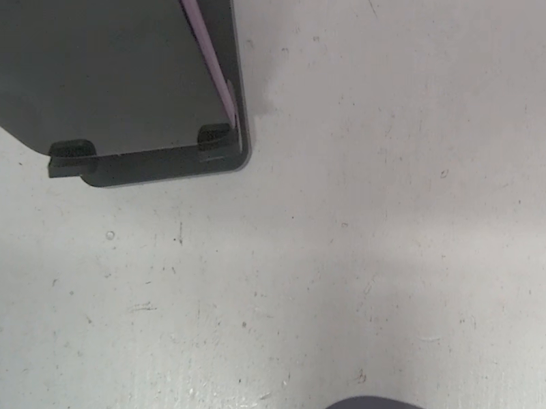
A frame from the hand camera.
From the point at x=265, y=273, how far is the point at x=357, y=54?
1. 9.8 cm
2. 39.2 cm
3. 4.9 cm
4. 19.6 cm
1
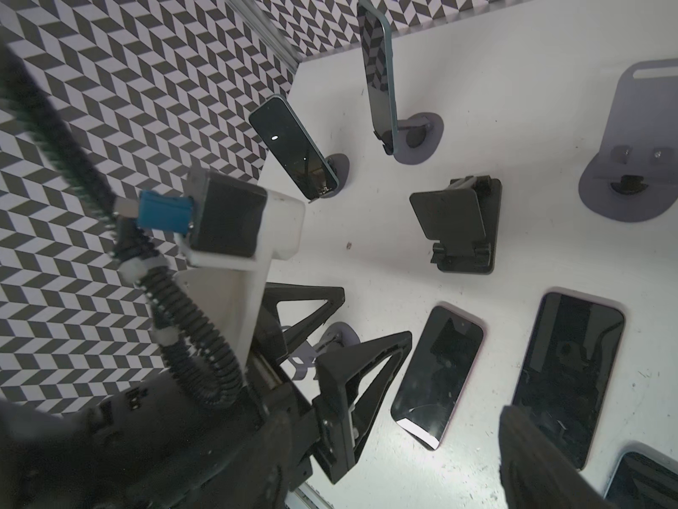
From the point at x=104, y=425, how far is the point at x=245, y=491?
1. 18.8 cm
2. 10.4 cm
2
